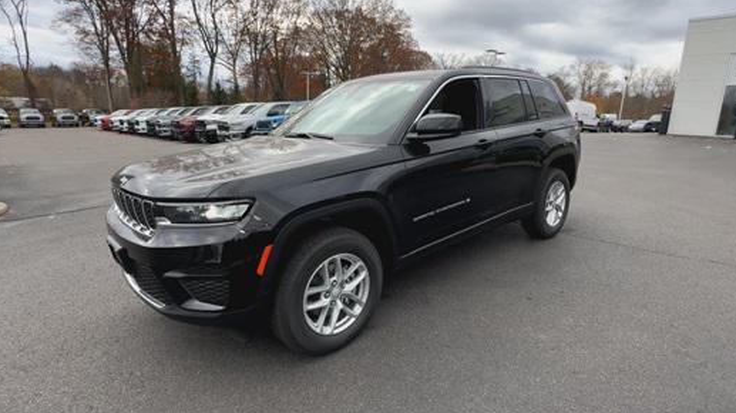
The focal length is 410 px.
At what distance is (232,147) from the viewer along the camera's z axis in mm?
3366

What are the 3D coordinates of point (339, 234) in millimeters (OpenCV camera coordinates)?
(-176, 176, 2605)

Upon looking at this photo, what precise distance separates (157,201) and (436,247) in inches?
79.2

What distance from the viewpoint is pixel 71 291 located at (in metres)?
3.68

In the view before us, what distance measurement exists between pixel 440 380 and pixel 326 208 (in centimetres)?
122

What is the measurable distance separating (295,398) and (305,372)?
22 centimetres

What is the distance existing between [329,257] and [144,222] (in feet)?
3.62

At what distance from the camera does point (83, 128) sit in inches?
1461

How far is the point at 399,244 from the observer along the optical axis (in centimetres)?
298

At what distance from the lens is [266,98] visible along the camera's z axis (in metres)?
45.5

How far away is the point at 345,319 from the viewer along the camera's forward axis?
9.19 feet

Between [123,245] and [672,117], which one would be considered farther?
[672,117]

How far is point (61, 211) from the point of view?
6.50 meters

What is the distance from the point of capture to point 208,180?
232 cm

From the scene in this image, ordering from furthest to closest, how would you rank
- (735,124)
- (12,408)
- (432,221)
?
(735,124) → (432,221) → (12,408)

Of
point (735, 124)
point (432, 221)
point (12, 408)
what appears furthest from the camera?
point (735, 124)

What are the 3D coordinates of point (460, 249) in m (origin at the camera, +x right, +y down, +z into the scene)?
(1.03, 0.48, 4.51)

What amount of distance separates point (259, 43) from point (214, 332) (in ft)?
137

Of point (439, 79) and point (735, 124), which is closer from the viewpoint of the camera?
point (439, 79)

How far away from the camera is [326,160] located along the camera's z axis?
261cm

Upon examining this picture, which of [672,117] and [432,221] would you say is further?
[672,117]

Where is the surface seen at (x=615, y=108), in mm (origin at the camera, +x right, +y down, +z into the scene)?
(39502, -15513, 64232)

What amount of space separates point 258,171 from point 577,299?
2716 millimetres
